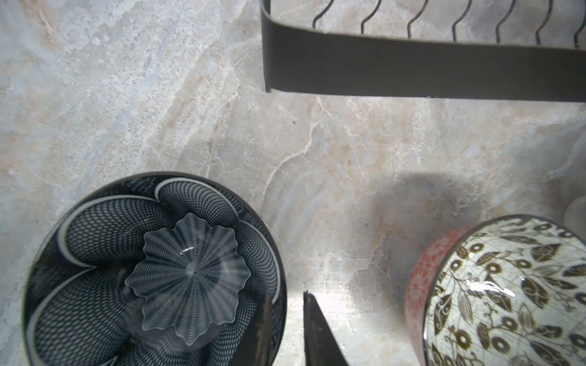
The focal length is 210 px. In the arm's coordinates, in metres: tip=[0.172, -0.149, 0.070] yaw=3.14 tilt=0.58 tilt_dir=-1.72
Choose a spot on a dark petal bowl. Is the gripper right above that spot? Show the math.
Dark petal bowl: at (152, 272)
Spot straight below the gripper: (288, 298)
Gap right in the image ≈ -0.084 m
Gap up in the image ≈ 0.004 m
Image right, in the arm's axes = (cos(yaw), sin(yaw)) = (cos(3.14), sin(3.14)) = (-1.000, 0.002)
Image up, in the arm's axes = (-sin(yaw), cos(yaw)) = (-0.002, -1.000)
Move = gap right × image right + gap up × image up = -0.084 × (-1.000, 0.002) + 0.004 × (-0.002, -1.000) = (0.084, -0.004) m
New position = tip + move = (0.172, -0.149) + (0.084, -0.004) = (0.256, -0.153) m
Distance to move = √(0.084² + (-0.004)²) = 0.084 m
Lined up (within 0.02 m)? 0.084 ≥ 0.02, so no
